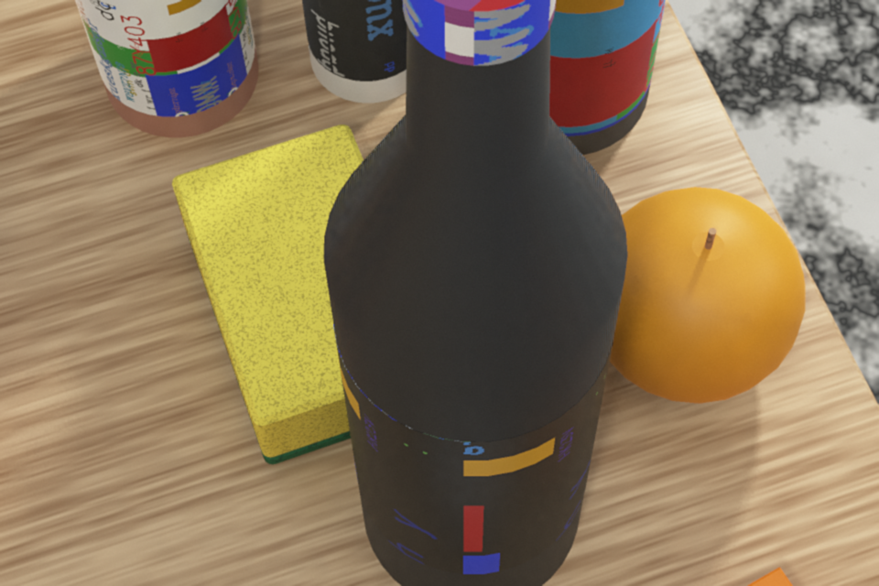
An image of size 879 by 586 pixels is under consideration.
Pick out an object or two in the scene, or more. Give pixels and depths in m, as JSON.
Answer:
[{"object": "sponge", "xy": [275, 282], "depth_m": 0.573}]

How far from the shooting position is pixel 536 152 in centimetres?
35.4

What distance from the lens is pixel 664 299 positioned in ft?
1.771

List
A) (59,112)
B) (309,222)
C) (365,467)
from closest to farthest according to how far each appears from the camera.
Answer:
1. (365,467)
2. (309,222)
3. (59,112)

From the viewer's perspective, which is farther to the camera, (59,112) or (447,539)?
(59,112)

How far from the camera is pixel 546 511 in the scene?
0.490m

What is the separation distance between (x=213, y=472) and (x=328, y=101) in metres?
0.162

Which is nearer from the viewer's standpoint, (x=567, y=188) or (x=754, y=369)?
(x=567, y=188)

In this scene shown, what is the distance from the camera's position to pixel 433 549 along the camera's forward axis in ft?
1.664

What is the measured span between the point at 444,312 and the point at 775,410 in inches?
9.66

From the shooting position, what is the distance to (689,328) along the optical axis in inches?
21.20

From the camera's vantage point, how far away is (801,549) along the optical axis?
1.857ft

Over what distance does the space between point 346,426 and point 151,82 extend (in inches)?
5.95

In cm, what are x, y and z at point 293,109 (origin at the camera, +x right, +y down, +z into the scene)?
(-5.8, -7.3, 65.3)

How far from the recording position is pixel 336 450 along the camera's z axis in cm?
58.5

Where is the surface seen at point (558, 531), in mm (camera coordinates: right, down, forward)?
(38, 75, 519)

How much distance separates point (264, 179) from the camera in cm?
59.3

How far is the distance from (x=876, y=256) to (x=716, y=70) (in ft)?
0.748
